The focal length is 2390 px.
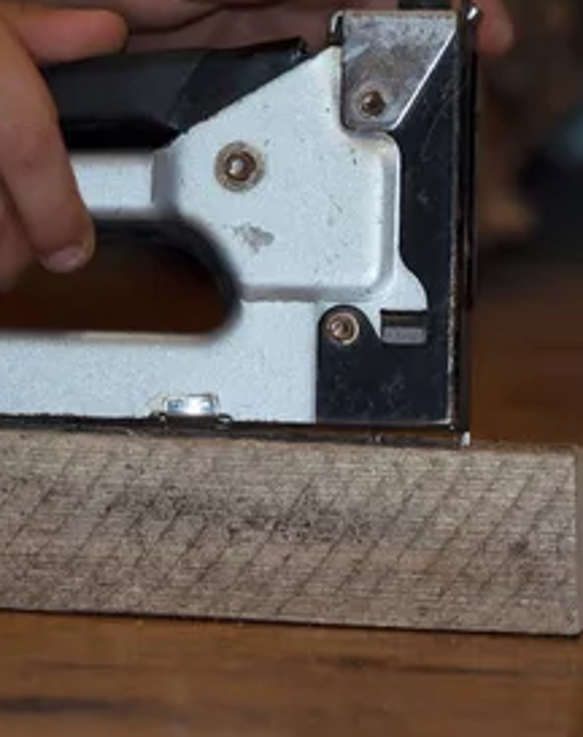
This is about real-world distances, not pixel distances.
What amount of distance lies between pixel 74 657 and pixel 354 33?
34 centimetres

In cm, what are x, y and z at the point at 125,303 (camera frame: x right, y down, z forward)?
(-19, -7, 275)

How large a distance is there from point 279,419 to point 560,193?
10.5ft

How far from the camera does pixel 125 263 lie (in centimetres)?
323

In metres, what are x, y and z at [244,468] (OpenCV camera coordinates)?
(-0.02, 0.05, 1.20)

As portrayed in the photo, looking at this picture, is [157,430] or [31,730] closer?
[31,730]

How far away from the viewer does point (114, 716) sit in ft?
3.50

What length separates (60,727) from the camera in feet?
3.44

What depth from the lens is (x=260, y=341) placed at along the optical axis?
1218mm

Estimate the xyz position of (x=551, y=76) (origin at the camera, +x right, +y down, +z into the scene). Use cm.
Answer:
(34, -38, 309)

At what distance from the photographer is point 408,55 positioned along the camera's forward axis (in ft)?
3.87

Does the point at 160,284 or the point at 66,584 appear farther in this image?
the point at 160,284

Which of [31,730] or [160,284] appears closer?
[31,730]

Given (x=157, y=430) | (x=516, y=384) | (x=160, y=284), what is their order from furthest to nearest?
(x=160, y=284) > (x=516, y=384) > (x=157, y=430)

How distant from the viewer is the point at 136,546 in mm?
1232

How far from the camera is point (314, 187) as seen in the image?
3.92 feet

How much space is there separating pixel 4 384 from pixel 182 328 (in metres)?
1.23

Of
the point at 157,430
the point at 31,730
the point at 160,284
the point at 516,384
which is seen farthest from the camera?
the point at 160,284

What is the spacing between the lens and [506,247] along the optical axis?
3.32m

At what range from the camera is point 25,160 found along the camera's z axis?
1173mm

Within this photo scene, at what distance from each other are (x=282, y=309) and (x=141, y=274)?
189 centimetres

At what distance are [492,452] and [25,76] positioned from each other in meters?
0.29

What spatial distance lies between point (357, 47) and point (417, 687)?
0.32 meters
